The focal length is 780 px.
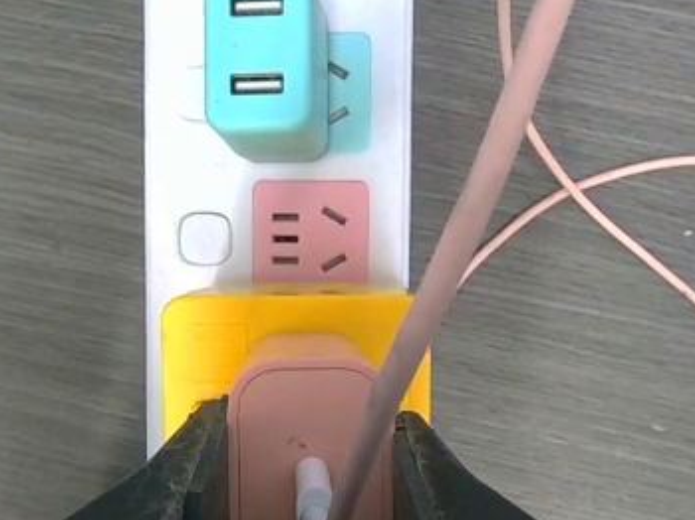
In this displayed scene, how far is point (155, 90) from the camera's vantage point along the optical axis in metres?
0.226

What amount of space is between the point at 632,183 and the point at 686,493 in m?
0.103

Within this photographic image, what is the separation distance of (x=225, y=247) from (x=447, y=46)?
0.099 m

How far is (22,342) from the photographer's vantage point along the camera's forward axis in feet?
0.857

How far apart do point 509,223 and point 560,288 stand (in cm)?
2.7

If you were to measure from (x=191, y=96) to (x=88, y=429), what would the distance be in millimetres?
118

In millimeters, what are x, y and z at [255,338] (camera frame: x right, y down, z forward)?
(-20, 17, 167)

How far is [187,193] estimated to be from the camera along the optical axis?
22.6cm

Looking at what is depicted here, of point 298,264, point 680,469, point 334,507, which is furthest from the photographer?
point 680,469

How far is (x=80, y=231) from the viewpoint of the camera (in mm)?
261

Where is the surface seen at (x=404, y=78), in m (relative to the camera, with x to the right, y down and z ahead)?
(0.015, -0.049, 0.218)

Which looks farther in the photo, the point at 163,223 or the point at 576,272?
the point at 576,272

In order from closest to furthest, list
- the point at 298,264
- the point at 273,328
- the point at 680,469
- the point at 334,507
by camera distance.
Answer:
1. the point at 334,507
2. the point at 273,328
3. the point at 298,264
4. the point at 680,469

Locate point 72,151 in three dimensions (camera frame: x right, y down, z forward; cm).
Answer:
(-9.2, -3.6, 26.2)

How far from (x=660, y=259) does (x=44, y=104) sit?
209mm

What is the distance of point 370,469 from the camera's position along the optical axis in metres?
0.121

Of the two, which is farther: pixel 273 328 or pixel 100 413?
pixel 100 413

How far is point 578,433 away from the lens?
0.254m

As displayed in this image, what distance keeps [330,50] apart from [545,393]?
12.8 cm

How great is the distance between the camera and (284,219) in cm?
21.6

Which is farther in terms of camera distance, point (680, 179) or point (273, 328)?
point (680, 179)

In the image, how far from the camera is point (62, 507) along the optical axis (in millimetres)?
260

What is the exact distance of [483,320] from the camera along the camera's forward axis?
0.256 m
